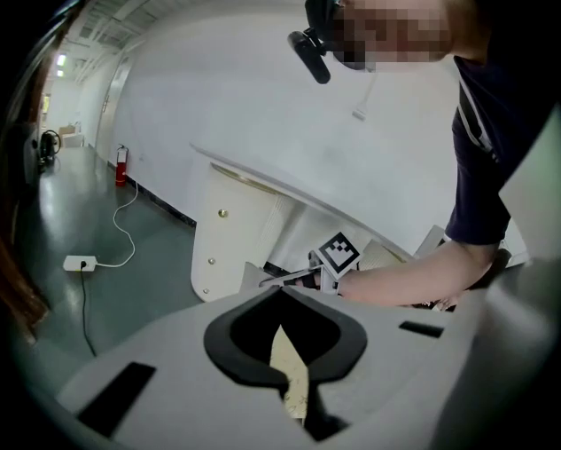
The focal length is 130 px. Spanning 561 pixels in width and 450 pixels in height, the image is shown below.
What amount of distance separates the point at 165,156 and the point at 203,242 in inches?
42.84

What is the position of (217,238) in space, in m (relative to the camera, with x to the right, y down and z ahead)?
(-0.226, 0.048, 0.454)

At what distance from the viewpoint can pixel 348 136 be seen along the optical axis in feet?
2.219

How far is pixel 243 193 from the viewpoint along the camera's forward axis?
38.2 centimetres

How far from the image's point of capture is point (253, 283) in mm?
258

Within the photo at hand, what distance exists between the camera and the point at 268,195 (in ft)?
1.308

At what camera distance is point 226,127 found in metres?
0.766

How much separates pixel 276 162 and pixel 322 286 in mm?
782

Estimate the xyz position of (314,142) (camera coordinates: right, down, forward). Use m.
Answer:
(0.206, -0.503, 0.725)

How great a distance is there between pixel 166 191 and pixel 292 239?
4.061ft

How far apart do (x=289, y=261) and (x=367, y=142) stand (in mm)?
998

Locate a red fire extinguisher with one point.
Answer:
(121, 165)

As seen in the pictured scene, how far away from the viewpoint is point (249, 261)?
20.62 inches

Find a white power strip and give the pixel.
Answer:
(79, 262)

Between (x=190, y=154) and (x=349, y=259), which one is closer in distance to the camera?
(x=349, y=259)

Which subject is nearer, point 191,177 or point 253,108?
point 253,108

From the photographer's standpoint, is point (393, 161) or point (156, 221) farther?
point (156, 221)

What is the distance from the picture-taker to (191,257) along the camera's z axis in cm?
85.1

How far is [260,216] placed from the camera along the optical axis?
1.398 ft
